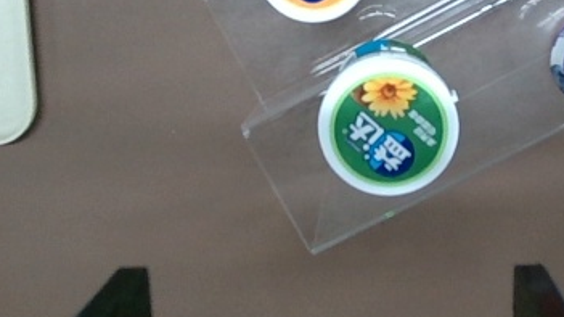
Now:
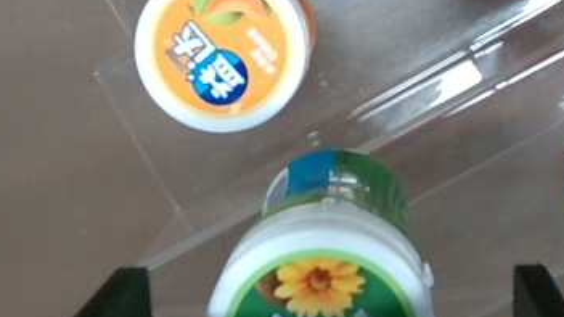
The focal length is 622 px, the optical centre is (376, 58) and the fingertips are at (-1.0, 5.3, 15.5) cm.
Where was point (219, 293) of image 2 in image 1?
[327, 99]
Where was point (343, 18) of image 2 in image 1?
out of view
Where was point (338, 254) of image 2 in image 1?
[401, 75]
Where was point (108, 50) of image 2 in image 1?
out of view
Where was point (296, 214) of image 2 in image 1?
[373, 56]
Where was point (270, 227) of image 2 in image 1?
[358, 63]
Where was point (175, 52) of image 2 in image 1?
out of view
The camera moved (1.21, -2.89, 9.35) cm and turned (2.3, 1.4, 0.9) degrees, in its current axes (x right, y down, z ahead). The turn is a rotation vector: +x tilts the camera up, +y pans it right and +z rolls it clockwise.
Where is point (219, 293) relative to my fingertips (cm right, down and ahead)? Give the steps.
In image 1: (327, 99)
Lens distortion: small
Without the rotation = (327, 99) rotated by (-2.3, -1.4, -0.9) degrees = (312, 125)
Disparity in y = 125 − 293 = -168 px
Pixels from centre = 125 − 58 = 67 px
Depth = (focal length × move down − pixels from centre × move ahead) / disparity = (622 × (-2.89) − 67 × 9.35) / (-168) = (-1797.58 − 626.45) / (-168) = -2424.03 / (-168) = 14.4 cm
Right of the camera = (x − centre x) × depth / focal length = (219 − 376) × 14.4 / 622 = -3.6 cm
Down from the camera = (y − centre y) × depth / focal length = (293 − 58) × 14.4 / 622 = 5.4 cm
Offset = (right, down, depth) − fingertips = (-3.6, 5.4, 14.4) − (-1.0, 5.3, 15.5) = (-2.6, 0.1, -1.1) cm
Is that point where the fingertips would close? maybe
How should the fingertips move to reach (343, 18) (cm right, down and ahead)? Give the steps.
In image 1: out of view, so can't triangulate
Depth ≈ 36.4 cm
Right of the camera = (x − centre x) × depth / focal length = (343 − 376) × 36.4 / 622 = -1.9 cm
Down from the camera = (y − centre y) × depth / focal length = (18 − 58) × 36.4 / 622 = -2.3 cm
Offset = (right, down, depth) − fingertips = (-1.9, -2.3, 36.4) − (-1.0, 5.3, 15.5) = (-0.9, -7.6, 20.9) cm
Is that point where the fingertips would close? no
